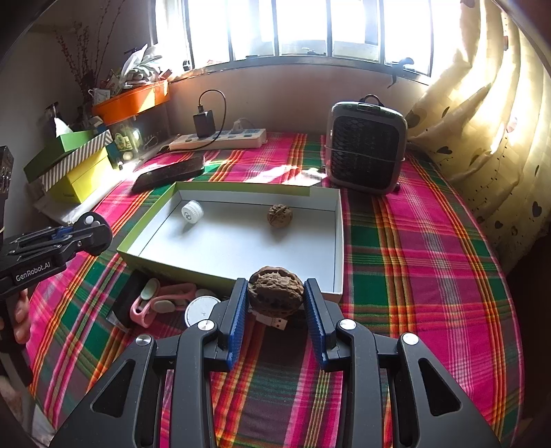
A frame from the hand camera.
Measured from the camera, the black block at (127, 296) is 6.5 inches away.
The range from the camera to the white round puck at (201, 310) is 6.0 inches.
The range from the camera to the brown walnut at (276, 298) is 4.1 inches.
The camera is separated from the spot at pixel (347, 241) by 9.4 inches.
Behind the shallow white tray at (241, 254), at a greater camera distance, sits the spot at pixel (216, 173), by 5.8 inches.
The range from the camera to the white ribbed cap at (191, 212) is 10.1 inches.
